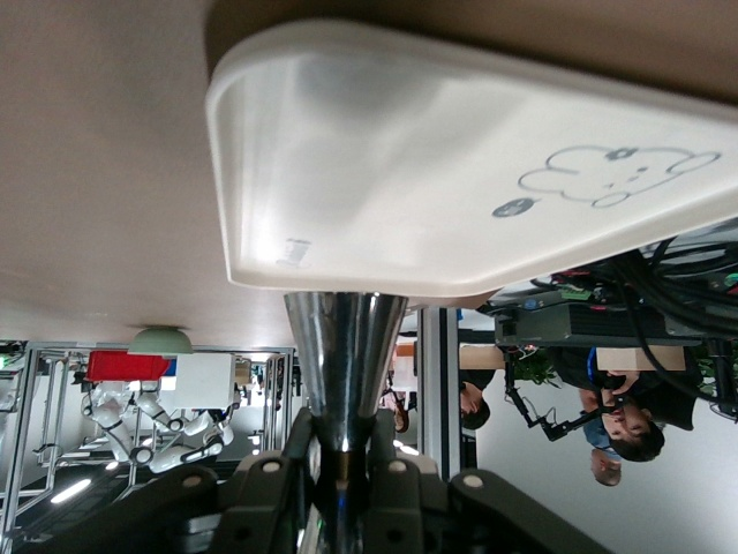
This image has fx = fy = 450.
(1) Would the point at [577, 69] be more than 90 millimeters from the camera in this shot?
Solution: Yes.
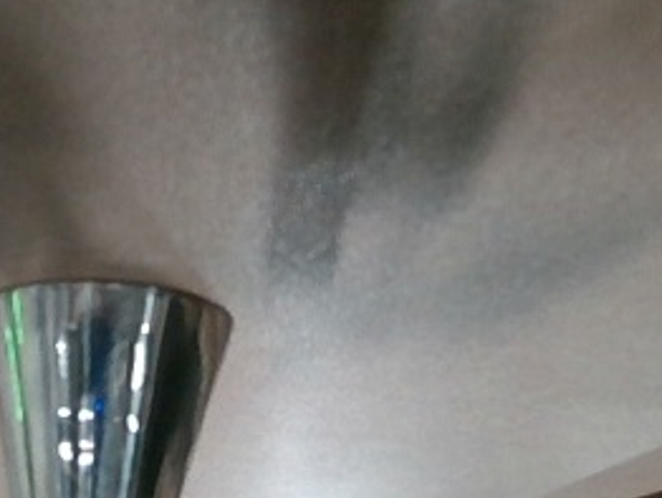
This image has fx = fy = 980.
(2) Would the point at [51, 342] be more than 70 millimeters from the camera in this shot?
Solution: Yes.
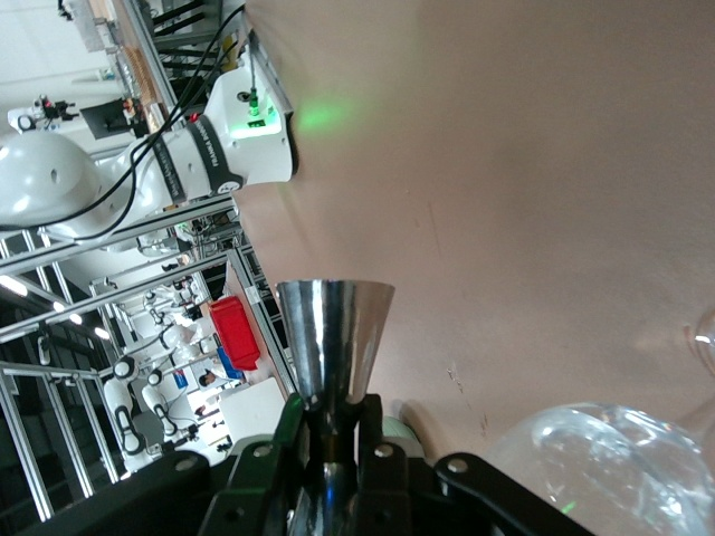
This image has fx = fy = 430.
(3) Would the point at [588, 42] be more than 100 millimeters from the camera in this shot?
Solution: Yes.
